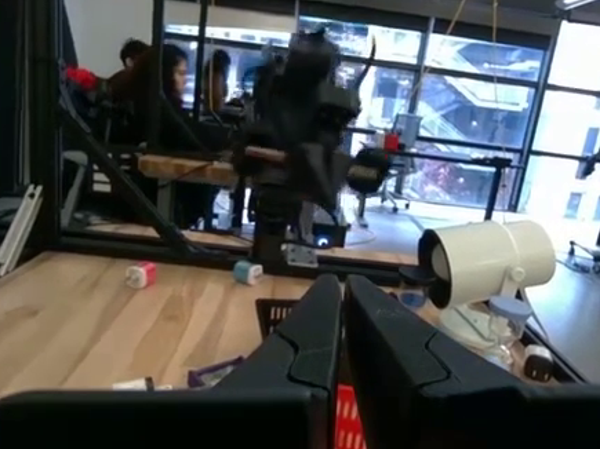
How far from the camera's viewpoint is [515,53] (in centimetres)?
392.1

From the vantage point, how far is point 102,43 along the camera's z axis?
3.42 m

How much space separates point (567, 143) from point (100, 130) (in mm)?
3936

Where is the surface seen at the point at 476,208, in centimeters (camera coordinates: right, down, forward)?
(166.0, -15.0, 418.9)

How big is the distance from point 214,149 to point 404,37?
9.166ft

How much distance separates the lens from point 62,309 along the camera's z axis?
0.56 metres

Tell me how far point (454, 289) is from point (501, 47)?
406.5 centimetres

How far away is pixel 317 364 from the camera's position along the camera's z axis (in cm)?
6.5

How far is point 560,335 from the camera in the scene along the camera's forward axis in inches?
97.11

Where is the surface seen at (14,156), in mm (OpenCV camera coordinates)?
(-2138, -512, 3380)

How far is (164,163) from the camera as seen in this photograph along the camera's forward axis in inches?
65.41

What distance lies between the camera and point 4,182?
134.31 inches

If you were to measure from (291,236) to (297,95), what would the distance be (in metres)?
0.30

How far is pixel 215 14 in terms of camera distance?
12.821 ft

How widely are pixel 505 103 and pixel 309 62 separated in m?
4.06

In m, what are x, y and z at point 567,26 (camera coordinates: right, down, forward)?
(2.328, -1.720, 3.820)

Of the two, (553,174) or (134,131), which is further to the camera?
(553,174)

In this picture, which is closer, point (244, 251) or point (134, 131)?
point (244, 251)

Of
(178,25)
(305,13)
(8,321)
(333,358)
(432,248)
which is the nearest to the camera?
(333,358)

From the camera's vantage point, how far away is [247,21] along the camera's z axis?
3.91m

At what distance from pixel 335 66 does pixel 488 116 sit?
3.98 meters

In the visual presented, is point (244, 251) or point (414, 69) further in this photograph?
point (414, 69)

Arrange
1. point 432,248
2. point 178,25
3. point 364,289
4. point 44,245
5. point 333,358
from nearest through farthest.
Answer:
point 333,358 → point 364,289 → point 432,248 → point 44,245 → point 178,25
